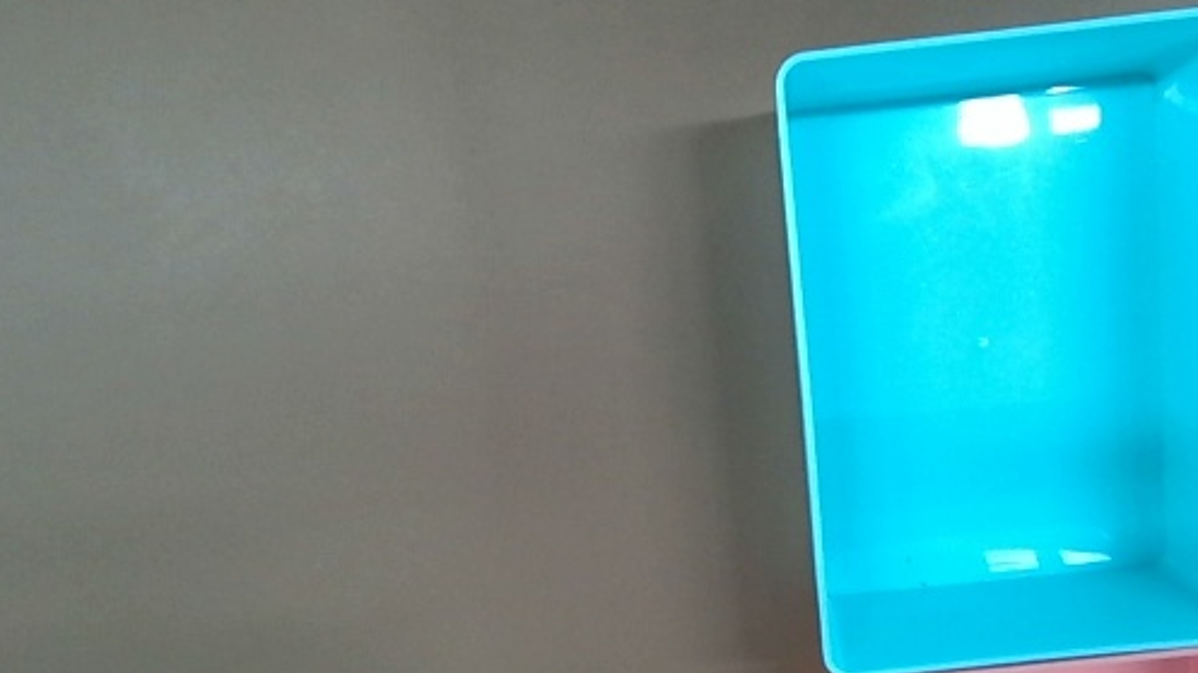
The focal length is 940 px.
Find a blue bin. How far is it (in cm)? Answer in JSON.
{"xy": [1035, 215], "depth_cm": 55.5}
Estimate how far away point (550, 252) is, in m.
0.564
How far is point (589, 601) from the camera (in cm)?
59.9
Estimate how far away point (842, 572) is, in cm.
59.5
